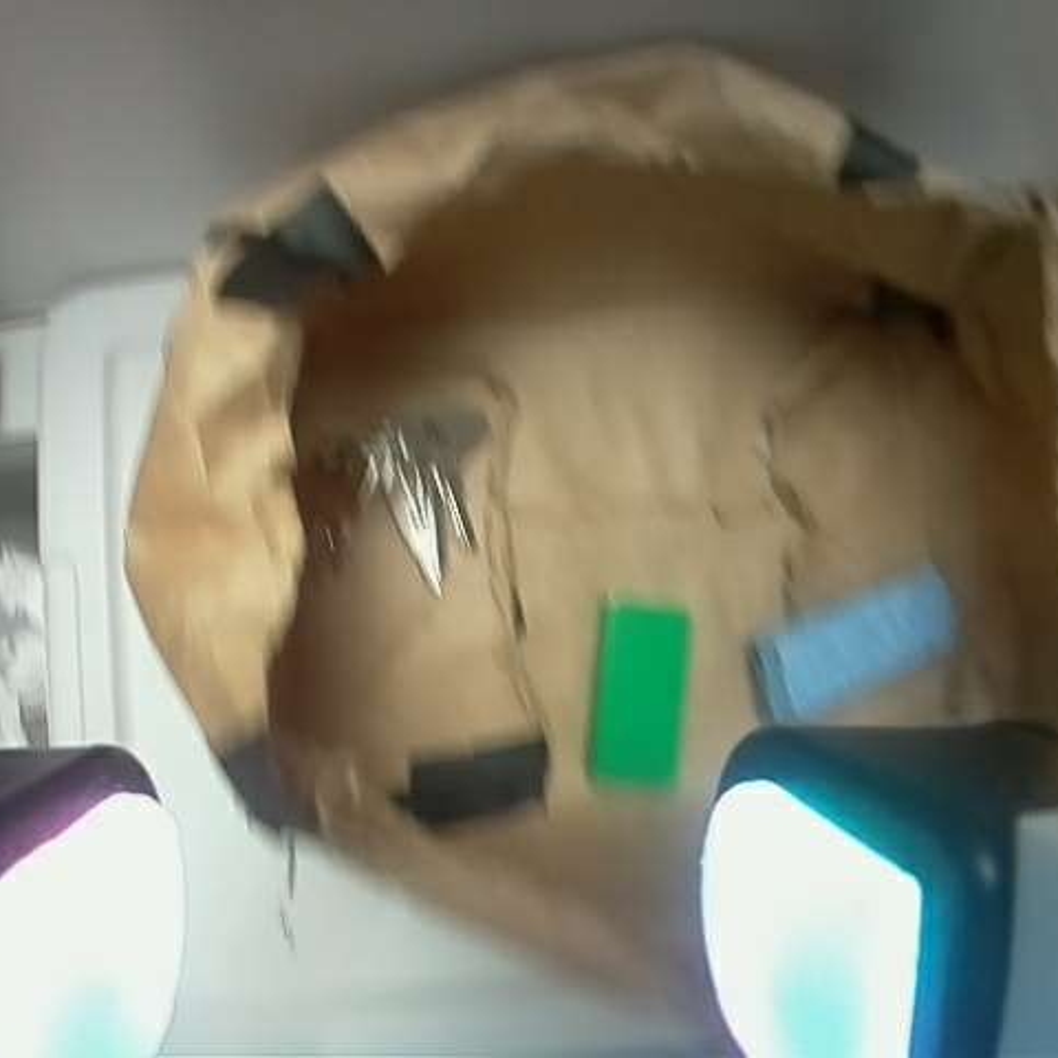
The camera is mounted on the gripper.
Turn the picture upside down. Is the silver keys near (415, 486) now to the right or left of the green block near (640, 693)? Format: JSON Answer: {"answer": "right"}
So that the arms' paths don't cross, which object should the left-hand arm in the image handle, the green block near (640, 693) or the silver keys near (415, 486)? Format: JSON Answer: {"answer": "the silver keys"}
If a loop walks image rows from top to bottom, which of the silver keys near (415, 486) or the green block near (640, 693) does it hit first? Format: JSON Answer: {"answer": "the silver keys"}
